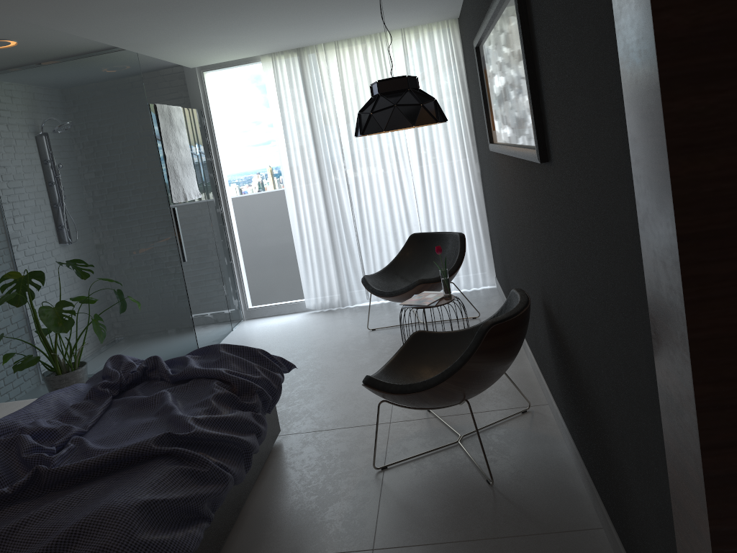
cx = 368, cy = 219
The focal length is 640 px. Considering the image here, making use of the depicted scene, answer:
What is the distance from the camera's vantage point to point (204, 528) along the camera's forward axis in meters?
2.15

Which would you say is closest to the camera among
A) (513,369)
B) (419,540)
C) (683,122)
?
(683,122)

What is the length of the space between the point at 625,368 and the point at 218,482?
147cm

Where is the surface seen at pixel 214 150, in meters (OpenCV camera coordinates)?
(-1.49, -0.67, 6.15)

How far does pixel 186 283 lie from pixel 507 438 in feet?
9.78

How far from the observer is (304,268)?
6.15m

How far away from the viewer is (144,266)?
5.10 m

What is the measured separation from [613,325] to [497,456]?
145 cm

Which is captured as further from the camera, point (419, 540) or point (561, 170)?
point (419, 540)

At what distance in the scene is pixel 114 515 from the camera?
6.47ft

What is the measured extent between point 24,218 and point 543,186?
4.35 metres

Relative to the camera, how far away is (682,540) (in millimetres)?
689

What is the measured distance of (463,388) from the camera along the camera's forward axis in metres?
2.75

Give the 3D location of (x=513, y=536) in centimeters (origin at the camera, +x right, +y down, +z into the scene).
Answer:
(54, 117, 235)

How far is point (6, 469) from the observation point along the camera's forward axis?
94.2 inches

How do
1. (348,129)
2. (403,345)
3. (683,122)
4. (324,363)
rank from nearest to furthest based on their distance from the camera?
(683,122), (403,345), (324,363), (348,129)

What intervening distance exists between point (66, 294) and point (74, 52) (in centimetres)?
193

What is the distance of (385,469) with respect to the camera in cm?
298

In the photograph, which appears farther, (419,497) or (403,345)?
(403,345)

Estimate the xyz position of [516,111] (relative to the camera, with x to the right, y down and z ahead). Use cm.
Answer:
(68, -50, 290)

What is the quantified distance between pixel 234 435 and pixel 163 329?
9.45 feet

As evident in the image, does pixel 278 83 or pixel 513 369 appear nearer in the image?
pixel 513 369

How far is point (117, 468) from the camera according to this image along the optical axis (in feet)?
7.47
